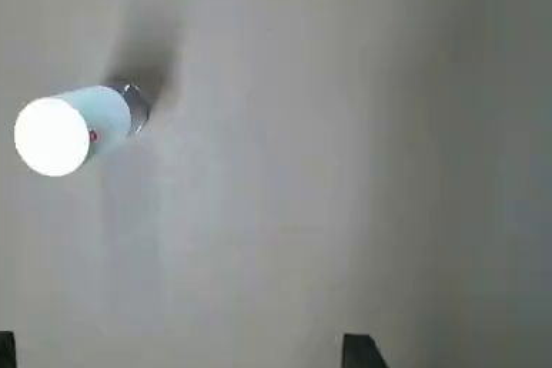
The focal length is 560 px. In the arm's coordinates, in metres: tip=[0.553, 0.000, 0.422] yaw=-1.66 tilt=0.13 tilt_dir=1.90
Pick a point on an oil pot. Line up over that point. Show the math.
Oil pot: pixel (69, 127)
Going straight down, the gripper lands at: (259, 138)
Offset right in the image ≈ -0.131 m
Offset up in the image ≈ 0.029 m
Image right, in the arm's axes = (cos(yaw), sin(yaw)) = (cos(-1.66), sin(-1.66)) = (-0.089, -0.996)
Image up, in the arm's axes = (-sin(yaw), cos(yaw)) = (0.996, -0.089)
Move = offset right × image right + offset up × image up = -0.131 × (-0.089, -0.996) + 0.029 × (0.996, -0.089) = (0.041, 0.128) m
Goal = tip + move = (0.553, 0.000) + (0.041, 0.128) = (0.594, 0.128) m
Length of the move = √(0.041² + 0.128²) = 0.134 m
Lined up already (within 0.02 m)? 0.134 ≥ 0.02, so no
